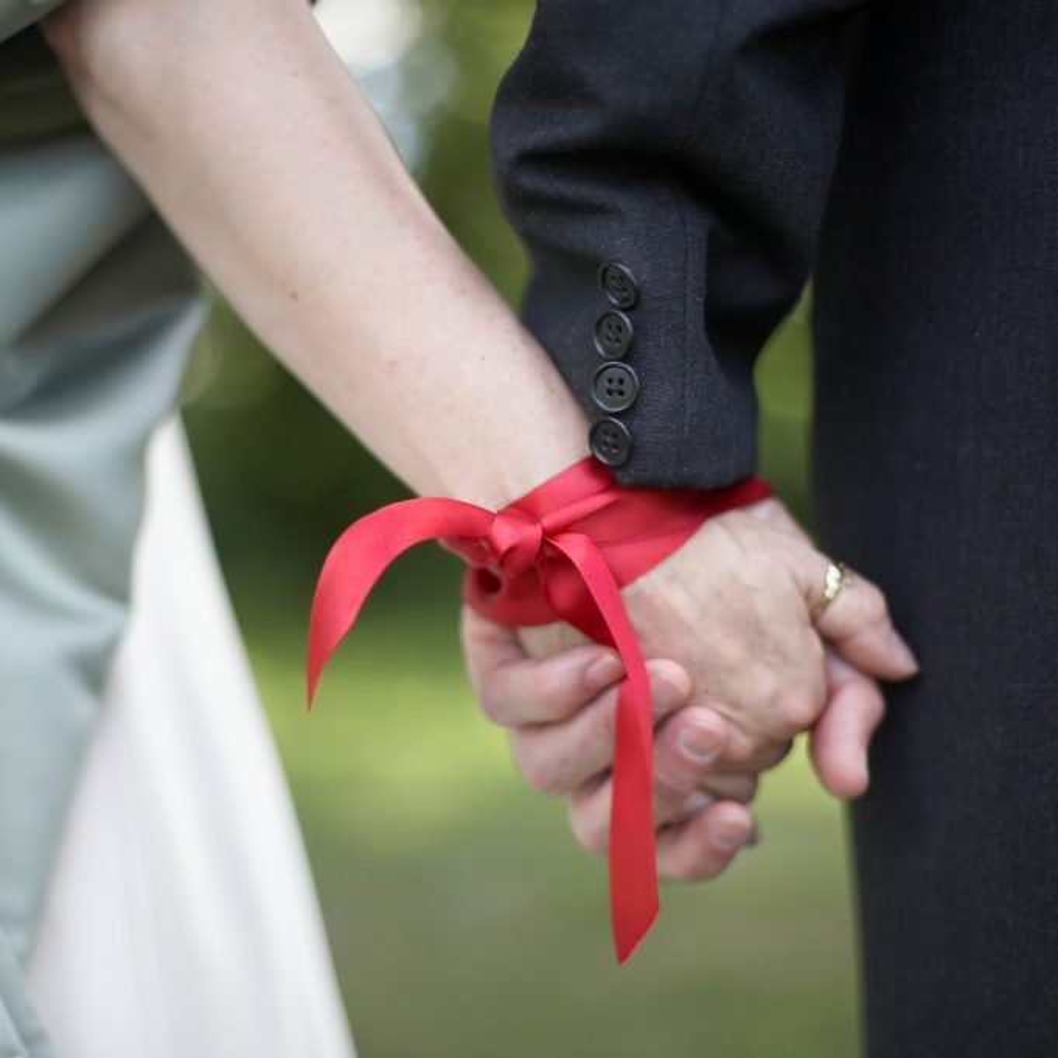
What's the physical length of the ribbon tail near (626, 755)? 5.3 inches
Depth estimate for the ribbon tail near (626, 755), please. 23.8 inches
